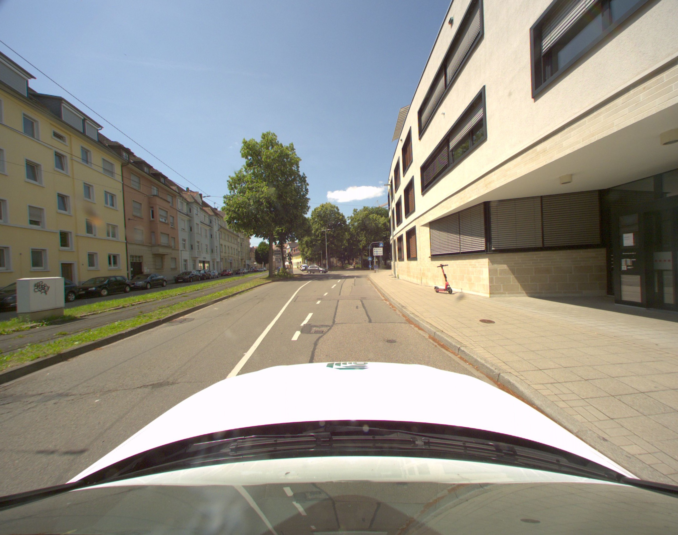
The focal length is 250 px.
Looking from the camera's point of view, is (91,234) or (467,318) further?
(91,234)

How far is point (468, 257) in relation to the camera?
10.1 m

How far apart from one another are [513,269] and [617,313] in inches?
129

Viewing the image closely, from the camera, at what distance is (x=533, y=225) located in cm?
855

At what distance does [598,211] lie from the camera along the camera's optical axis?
802cm

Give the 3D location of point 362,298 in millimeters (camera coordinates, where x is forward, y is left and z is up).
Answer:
(11617, -862, -1478)

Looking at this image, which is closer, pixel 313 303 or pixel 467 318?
pixel 467 318

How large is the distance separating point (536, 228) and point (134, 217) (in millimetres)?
37080

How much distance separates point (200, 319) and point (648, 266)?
12171 mm

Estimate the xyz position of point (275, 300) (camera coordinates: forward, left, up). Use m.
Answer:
(11.68, 3.16, -1.58)

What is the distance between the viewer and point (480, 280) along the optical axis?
9.35m

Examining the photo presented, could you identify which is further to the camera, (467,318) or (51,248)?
(51,248)

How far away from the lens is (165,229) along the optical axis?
34.6 metres

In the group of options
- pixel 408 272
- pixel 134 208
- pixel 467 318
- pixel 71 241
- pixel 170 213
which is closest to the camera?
pixel 467 318

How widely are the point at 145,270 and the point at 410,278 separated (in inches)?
1244

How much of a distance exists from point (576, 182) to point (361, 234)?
56041 millimetres

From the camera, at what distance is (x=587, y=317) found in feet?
17.5

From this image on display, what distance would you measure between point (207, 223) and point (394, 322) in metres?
59.0

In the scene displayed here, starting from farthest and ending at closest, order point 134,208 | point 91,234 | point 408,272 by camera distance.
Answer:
point 134,208 → point 91,234 → point 408,272

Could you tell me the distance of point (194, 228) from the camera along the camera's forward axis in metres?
45.0

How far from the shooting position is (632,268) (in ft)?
20.3

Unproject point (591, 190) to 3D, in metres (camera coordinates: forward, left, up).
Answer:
(8.05, -7.87, 2.38)

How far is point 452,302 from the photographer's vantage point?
812 cm
